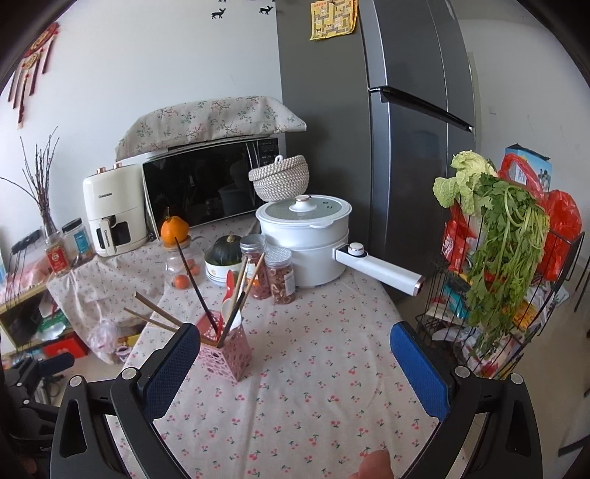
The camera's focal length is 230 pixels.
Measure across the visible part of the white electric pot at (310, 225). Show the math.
Actual span ≈ 19.6 cm
Edges: (337, 277), (343, 200)
Span in pixels = √((343 - 337)² + (277 - 200)²) = 77 px
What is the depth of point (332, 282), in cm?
57.5
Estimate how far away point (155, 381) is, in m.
0.062
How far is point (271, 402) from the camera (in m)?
0.305
